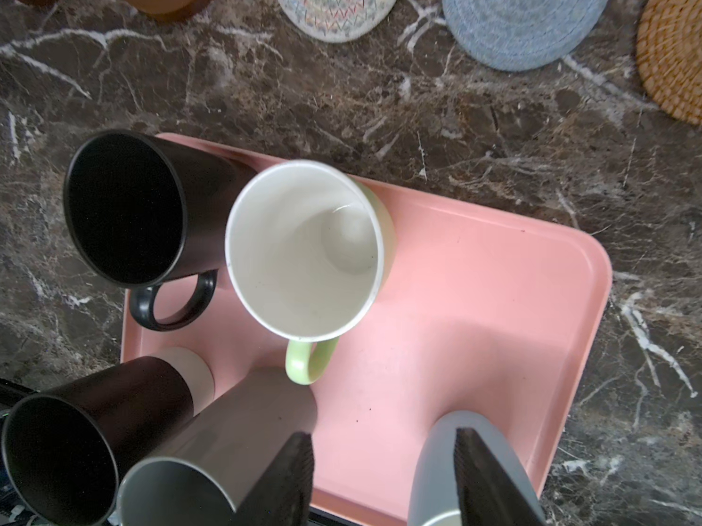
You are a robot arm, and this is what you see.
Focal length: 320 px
<question>Does the pink rectangular tray at (474,335) lie left or right of the jaws?</question>
<answer>right</answer>
<question>What's the forward offset of the pink rectangular tray at (474,335) from the fingertips along the tool axis?</question>
<answer>139 millimeters</answer>
